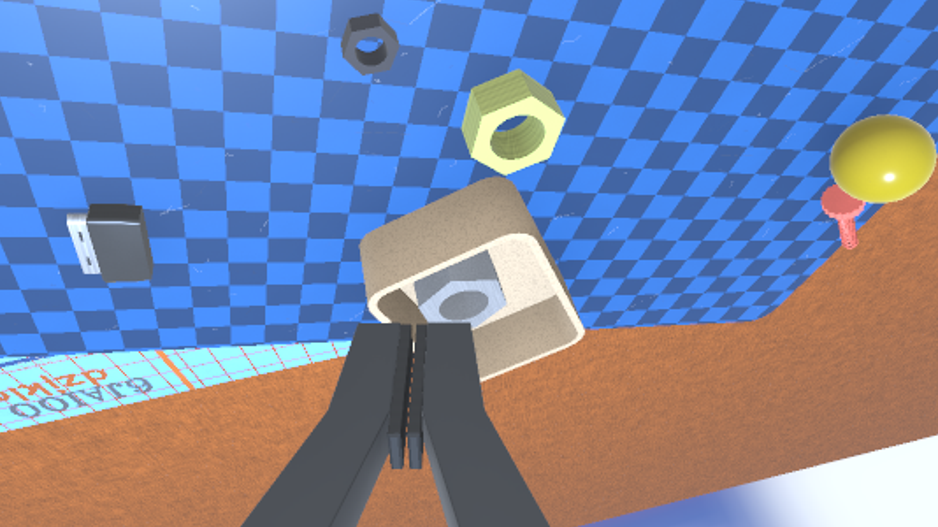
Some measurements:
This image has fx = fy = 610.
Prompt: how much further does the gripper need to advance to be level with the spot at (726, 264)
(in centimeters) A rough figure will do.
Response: That'd be 20 centimeters.

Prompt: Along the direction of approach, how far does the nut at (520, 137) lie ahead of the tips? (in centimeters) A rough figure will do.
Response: 12 centimeters more.

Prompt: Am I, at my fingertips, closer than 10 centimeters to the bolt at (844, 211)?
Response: No.

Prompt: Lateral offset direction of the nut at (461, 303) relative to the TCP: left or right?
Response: Right.

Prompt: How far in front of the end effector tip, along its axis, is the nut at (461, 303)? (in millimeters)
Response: Still 143 millimeters.

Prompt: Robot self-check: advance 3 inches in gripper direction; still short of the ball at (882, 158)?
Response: Yes.

